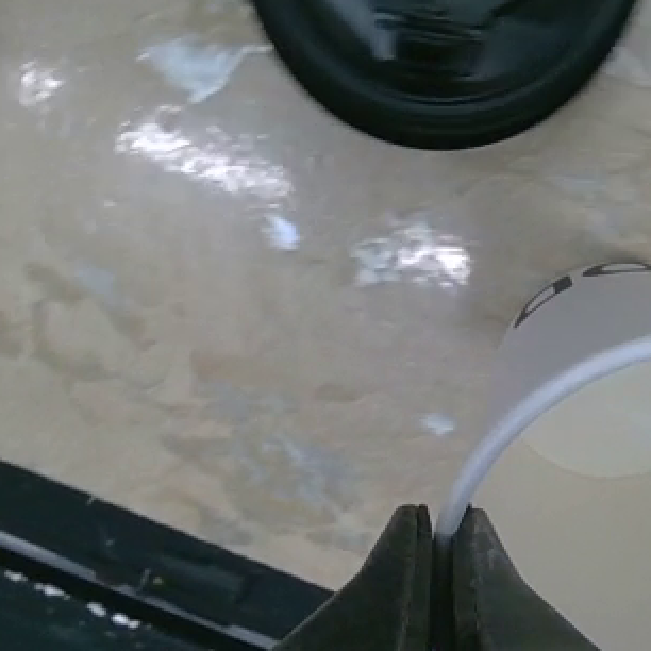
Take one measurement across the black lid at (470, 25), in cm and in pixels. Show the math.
Actual size ≈ 8.0 cm
Opposite edges: (264, 25), (622, 25)
Apparent size = 622 − 264 = 358 px
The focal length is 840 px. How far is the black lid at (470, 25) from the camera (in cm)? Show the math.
Depth = focal length × actual size / apparent size = 840 × 8.0 / 358 = 18.8 cm
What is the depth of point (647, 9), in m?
0.198
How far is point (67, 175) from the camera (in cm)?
23.2
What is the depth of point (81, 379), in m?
0.258
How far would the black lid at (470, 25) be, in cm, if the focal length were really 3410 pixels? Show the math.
Depth = focal length × actual size / apparent size = 3410 × 8.0 / 358 = 76.2 cm
